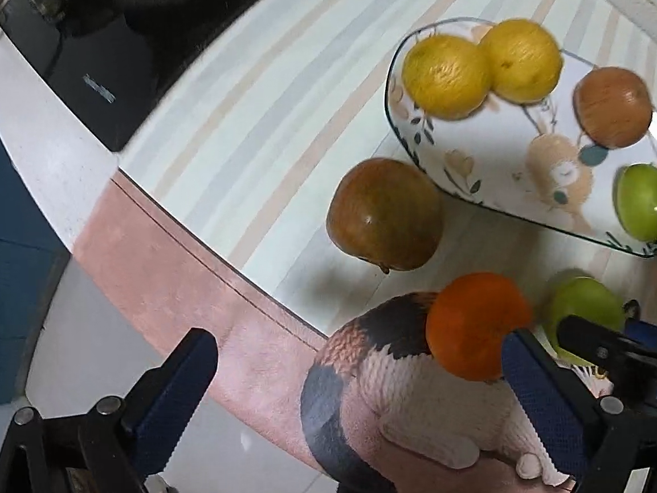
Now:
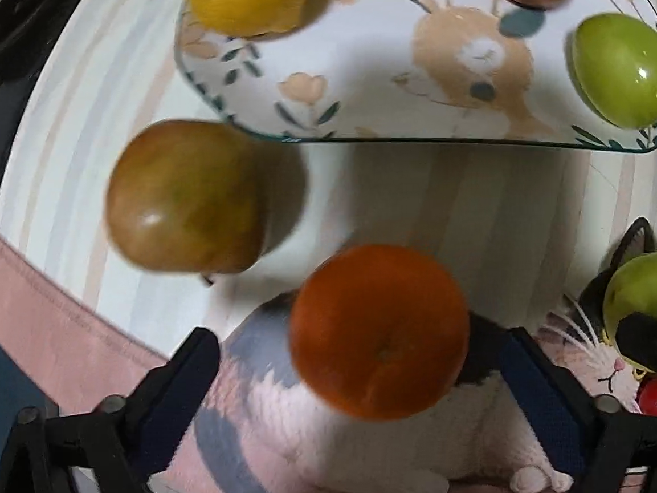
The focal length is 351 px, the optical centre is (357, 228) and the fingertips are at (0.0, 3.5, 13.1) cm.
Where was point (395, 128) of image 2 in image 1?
[514, 208]
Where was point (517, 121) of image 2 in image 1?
[576, 222]
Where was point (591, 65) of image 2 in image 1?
[627, 197]
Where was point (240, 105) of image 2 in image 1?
[426, 163]
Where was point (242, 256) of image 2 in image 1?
[422, 260]
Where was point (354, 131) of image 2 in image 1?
[492, 204]
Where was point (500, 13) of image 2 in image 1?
[581, 146]
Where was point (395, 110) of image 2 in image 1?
[512, 196]
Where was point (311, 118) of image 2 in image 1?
[466, 186]
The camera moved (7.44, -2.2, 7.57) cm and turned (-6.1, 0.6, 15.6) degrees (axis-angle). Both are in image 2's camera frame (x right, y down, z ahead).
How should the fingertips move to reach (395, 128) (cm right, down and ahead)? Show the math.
In image 1: (514, 208)
Lens distortion: too large to triangulate
Depth ≈ 13.3 cm
Right of the camera = (x - centre x) · depth / focal length = (395 - 357) · 13.3 / 351 = 1.4 cm
Down from the camera = (y - centre y) · depth / focal length = (128 - 228) · 13.3 / 351 = -3.8 cm
Offset = (right, down, depth) - fingertips = (1.4, -3.8, 13.3) - (0.0, 3.5, 13.1) = (1.4, -7.3, 0.2) cm
Between the fingers? no
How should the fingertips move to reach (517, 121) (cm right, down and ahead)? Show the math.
In image 1: (576, 222)
Lens distortion: too large to triangulate
Depth ≈ 13.7 cm
Right of the camera ≈ 7.0 cm
Down from the camera ≈ -4.7 cm
Offset = (right, down, depth) - fingertips = (7.0, -4.7, 13.7) - (0.0, 3.5, 13.1) = (7.0, -8.2, 0.6) cm
Between the fingers? no
